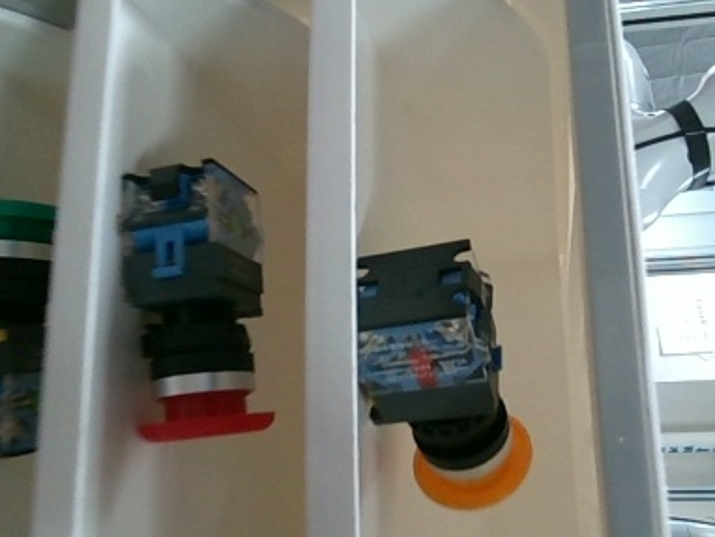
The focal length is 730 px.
What is the distance between the top drawer @ (579,188) and the red-capped @ (195,319), measured point to point (cm)?
10.7

distance camera the red-capped @ (195,319)
Give it in cm.
20.0

Camera distance of the top drawer @ (579,188) (cm)?
16.0

Say whether point (592,154) sits closer to the lens than point (118,36) does.
yes

